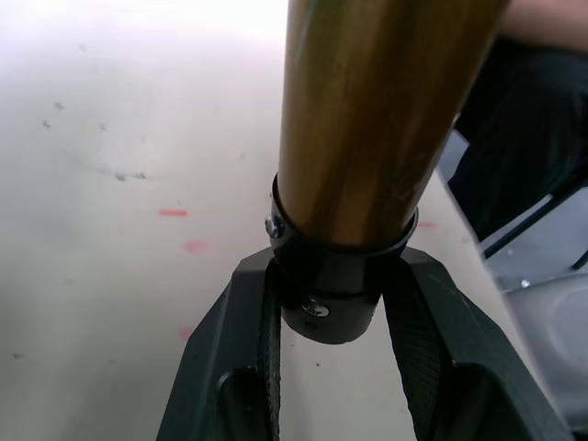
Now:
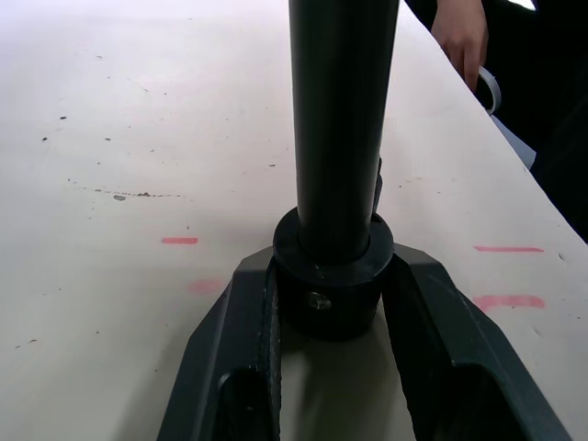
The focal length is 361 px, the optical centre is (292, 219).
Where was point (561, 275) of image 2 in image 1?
[451, 266]
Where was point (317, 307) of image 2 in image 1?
on the gripper
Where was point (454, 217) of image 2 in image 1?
hidden
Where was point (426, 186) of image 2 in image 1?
hidden
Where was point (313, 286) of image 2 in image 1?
on the gripper
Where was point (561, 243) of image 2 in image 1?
[455, 244]
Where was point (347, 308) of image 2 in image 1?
on the gripper
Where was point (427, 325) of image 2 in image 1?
on the gripper
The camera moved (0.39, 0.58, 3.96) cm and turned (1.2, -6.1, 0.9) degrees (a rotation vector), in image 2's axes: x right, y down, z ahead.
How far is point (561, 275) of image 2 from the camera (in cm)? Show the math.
Match in image 1: (451, 266)
Lens distortion: too large to triangulate
Estimated depth: about 10.7 cm
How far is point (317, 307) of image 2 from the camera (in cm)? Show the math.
Match in image 1: it moves with the camera, so can't triangulate
Estimated depth: about 7.8 cm
